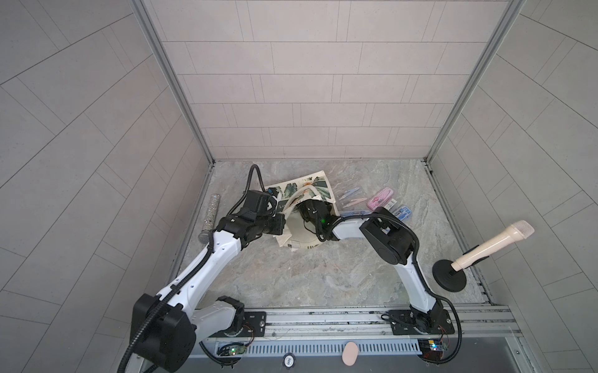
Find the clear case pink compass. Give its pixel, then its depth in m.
(353, 202), 1.034 m
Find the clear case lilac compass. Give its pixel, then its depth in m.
(346, 193), 1.065 m
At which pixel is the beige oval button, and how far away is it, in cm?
(350, 351), 67.5 cm
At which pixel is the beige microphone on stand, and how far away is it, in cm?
(523, 229), 60.9 cm
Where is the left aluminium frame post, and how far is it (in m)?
(140, 8), 0.722 m
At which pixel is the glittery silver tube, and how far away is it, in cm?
(212, 208), 97.2 cm
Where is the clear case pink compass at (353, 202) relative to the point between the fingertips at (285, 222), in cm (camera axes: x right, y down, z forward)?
28.0, -4.8, 22.6
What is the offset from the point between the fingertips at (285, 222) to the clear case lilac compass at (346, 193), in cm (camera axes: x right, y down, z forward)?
25.5, -8.5, 25.7
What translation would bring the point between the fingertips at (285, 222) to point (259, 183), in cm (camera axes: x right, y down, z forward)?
-7.1, -14.0, -9.6
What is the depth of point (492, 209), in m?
0.83
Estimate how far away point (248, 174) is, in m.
0.63
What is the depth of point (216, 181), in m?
1.11
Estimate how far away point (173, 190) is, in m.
0.88
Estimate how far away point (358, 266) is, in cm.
86.0
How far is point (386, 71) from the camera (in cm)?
90.9
